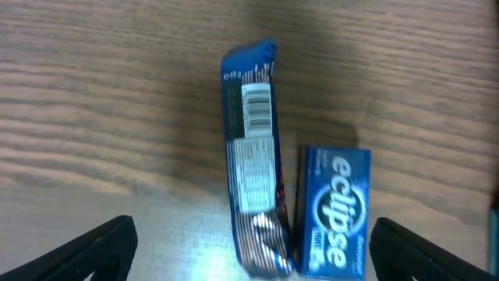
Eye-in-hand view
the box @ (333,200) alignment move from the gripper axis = right 4.8 centimetres; down 2.2 centimetres
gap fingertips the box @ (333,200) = 6.9 centimetres
